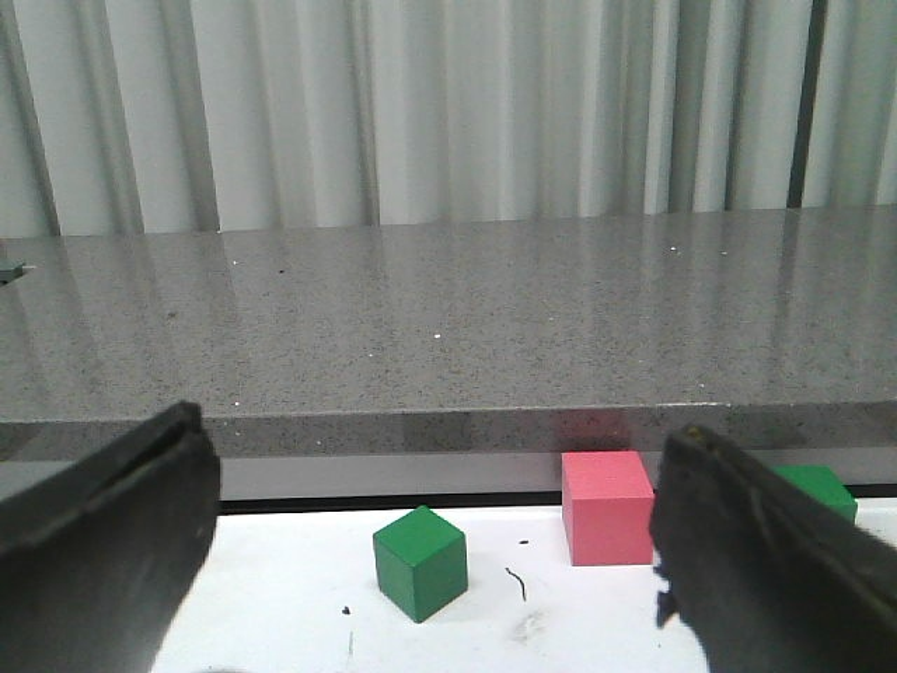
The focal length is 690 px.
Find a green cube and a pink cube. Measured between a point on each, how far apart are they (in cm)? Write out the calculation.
Green cube: at (418, 550), depth ≈ 47.3 cm
Pink cube: at (608, 494), depth ≈ 50.1 cm
Gap in the image plane ≈ 14.1 cm
Depth gap = 50.1 - 47.3 = 2.8 cm
Distance = √(gap in the image plane² + depth gap²) = √(14.1² + 2.8²) = 14.4 cm
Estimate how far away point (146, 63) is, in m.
1.10
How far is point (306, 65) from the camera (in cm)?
108.1
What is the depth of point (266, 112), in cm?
113.7
